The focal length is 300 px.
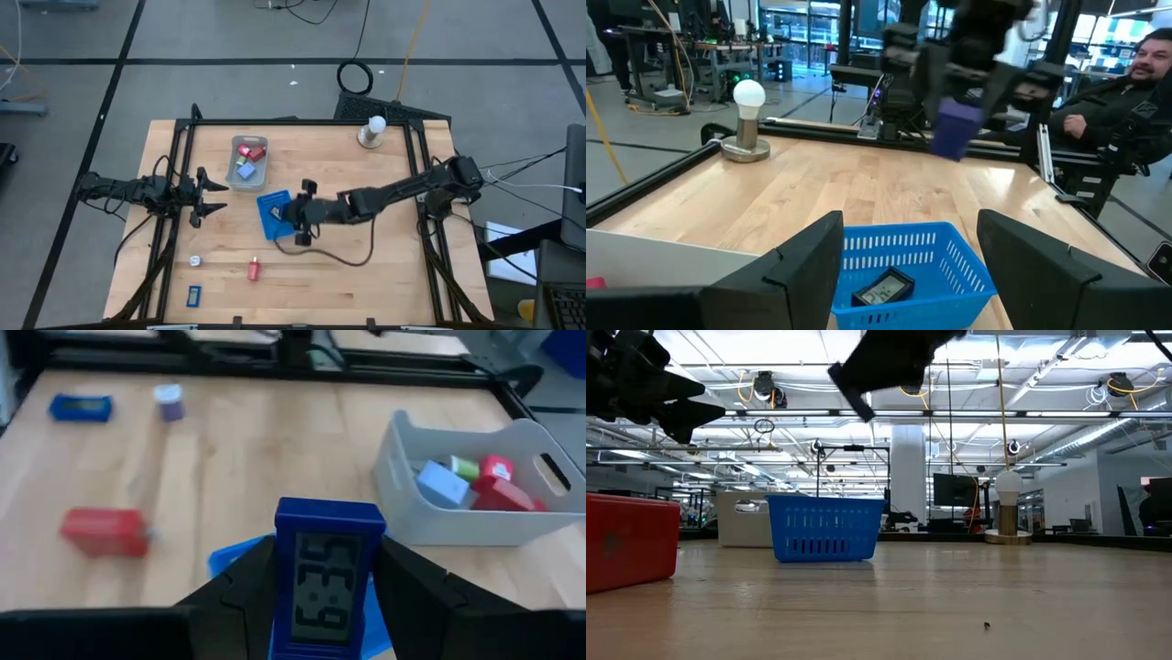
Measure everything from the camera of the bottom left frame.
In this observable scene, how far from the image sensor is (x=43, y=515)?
29.1 centimetres

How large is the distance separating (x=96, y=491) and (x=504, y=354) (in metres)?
3.245

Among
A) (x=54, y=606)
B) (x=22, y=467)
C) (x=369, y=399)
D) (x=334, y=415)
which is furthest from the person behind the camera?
(x=369, y=399)

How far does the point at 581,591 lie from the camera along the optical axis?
1.056 feet

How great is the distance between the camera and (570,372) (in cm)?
245.3

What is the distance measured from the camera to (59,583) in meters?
0.257

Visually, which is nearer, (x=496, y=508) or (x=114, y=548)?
(x=114, y=548)

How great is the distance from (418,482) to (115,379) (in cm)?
43.6

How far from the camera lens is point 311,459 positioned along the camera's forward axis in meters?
0.381

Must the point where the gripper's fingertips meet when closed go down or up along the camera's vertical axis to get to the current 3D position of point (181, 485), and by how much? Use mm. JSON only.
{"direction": "up", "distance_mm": 31}

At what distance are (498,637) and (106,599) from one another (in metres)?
0.295

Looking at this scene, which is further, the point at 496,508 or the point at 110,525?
the point at 496,508

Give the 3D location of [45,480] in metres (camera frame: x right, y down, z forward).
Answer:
(-0.268, -0.018, 0.313)

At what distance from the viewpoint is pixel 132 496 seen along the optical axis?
1.038 ft

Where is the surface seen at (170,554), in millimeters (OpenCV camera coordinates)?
(-121, 57, 286)

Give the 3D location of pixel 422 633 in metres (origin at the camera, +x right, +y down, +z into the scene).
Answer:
(0.030, 0.032, 0.068)

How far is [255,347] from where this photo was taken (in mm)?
477

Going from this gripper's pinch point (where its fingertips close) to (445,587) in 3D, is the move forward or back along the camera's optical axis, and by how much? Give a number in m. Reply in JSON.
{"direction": "back", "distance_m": 0.045}

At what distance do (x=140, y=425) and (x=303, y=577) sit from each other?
36.2 cm

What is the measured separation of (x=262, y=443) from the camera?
0.385 m

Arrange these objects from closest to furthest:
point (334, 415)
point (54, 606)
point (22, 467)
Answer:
point (54, 606) < point (22, 467) < point (334, 415)

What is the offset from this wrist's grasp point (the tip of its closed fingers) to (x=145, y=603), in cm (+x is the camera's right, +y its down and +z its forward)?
(-14.1, 7.6, 14.8)

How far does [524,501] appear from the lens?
12.59 inches

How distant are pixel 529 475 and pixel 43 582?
52.7 centimetres

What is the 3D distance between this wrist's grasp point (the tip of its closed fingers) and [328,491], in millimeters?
249

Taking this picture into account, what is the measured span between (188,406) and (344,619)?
384 mm

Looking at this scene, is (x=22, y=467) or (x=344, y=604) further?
(x=22, y=467)
